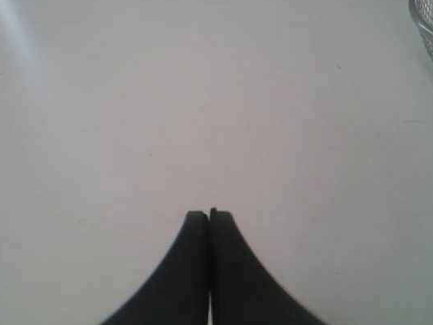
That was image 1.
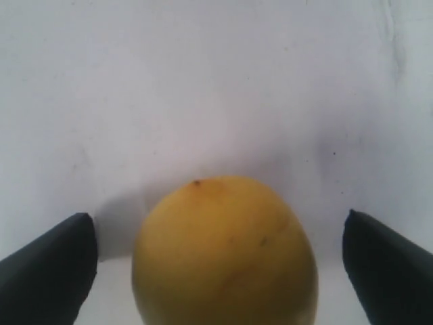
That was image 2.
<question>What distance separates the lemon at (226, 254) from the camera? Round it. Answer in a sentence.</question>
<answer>It's roughly 8cm from the lens.</answer>
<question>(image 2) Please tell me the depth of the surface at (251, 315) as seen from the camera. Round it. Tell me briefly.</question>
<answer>Looks like 8cm.</answer>
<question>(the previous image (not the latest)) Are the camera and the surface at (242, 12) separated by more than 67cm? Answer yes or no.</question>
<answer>no</answer>
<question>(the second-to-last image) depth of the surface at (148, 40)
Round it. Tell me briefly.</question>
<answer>47cm or so.</answer>
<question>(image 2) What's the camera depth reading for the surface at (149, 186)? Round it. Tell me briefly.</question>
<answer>Close to 13cm.</answer>
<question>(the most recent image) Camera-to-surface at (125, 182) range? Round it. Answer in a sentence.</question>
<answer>That's 13cm.</answer>
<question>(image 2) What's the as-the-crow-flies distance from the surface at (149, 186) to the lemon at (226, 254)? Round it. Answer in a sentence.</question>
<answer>The distance is about 6cm.</answer>
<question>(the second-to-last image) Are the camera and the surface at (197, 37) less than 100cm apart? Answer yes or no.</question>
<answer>yes</answer>
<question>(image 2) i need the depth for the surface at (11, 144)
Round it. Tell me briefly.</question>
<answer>Maybe 12cm.</answer>
